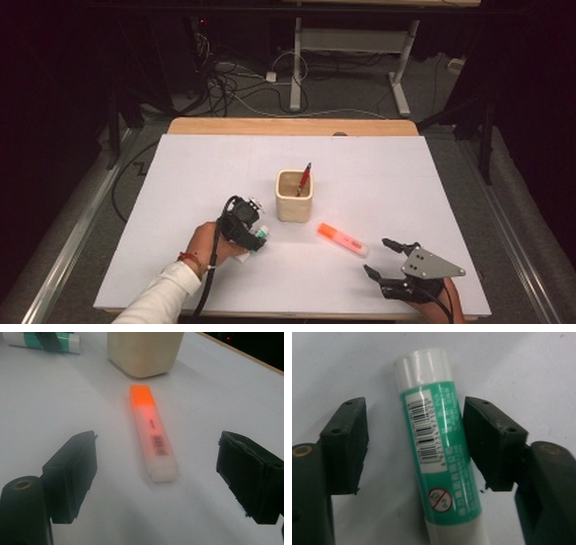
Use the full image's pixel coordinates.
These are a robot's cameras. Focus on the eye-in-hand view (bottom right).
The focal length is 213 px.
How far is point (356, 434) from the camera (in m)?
0.078
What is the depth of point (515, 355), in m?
0.111
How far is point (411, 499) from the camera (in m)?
0.109
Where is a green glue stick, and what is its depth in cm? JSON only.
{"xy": [440, 442], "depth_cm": 8.5}
